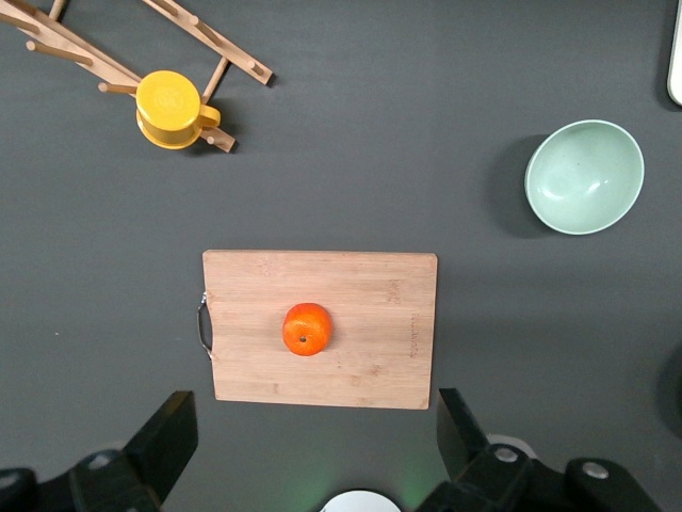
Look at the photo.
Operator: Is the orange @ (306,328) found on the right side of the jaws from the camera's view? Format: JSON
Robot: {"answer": false}
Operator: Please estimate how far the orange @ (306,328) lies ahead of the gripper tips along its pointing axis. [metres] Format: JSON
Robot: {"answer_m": 0.378}
